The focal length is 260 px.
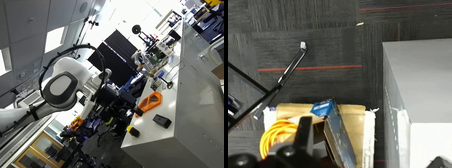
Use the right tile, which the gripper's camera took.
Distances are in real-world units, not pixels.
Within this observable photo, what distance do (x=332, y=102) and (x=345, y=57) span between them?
0.240 meters

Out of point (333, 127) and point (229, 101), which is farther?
point (333, 127)

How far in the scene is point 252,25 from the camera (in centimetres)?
133.2

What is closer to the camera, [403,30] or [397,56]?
[397,56]

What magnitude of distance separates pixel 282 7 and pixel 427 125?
1.071m

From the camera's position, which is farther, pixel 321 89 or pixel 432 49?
pixel 321 89

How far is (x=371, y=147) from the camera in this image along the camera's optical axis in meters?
1.376

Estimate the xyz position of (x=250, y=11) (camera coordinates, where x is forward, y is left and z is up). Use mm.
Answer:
(1317, 449, 359)

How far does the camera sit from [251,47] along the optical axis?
1362 millimetres

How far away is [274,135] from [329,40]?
54.1 cm

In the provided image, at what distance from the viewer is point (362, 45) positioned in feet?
4.259

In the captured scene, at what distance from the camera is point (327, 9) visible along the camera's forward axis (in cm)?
127.5

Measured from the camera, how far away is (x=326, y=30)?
1.300 meters

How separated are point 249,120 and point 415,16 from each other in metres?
1.038

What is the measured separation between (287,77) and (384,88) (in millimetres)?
487

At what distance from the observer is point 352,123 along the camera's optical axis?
135.8cm

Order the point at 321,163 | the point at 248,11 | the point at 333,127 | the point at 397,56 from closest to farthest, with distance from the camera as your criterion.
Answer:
the point at 321,163, the point at 397,56, the point at 333,127, the point at 248,11

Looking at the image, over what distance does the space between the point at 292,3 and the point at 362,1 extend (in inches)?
13.15

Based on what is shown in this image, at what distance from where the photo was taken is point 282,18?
130.9 centimetres

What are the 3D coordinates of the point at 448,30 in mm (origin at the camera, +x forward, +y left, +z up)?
(1238, -500, 247)

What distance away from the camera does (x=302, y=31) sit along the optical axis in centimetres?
131.3

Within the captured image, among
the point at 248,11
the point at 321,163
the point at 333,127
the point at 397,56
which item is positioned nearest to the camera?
the point at 321,163

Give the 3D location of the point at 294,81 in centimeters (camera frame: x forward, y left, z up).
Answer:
(138.3, 24.1, 1.2)
